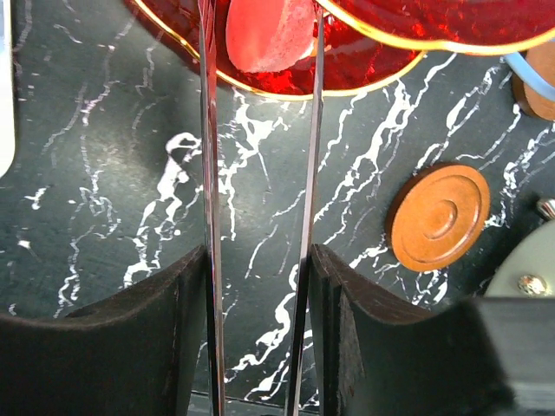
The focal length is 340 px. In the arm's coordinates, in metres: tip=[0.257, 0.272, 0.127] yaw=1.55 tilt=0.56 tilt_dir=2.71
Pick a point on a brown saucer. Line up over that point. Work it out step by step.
Brown saucer: at (438, 212)
Spot straight below the gripper: (225, 179)
Error right in the image: about 0.198 m
Error up in the image: about -0.046 m
Image right, in the arm's axes = (cos(yaw), sin(yaw)) = (cos(1.55), sin(1.55)) = (0.021, 1.000)
Image up, in the arm's axes = (-sin(yaw), cos(yaw)) = (-1.000, 0.021)
Move = error right * image right + error up * image up = 0.198 * (0.021, 1.000) + (-0.046) * (-1.000, 0.021) = (0.050, 0.197) m
New position = tip + move = (0.257, 0.272) + (0.050, 0.197) = (0.307, 0.469) m
Length of the move = sqrt(0.050^2 + 0.197^2) = 0.203 m
Lined up already (within 0.02 m)? 0.203 >= 0.02, so no
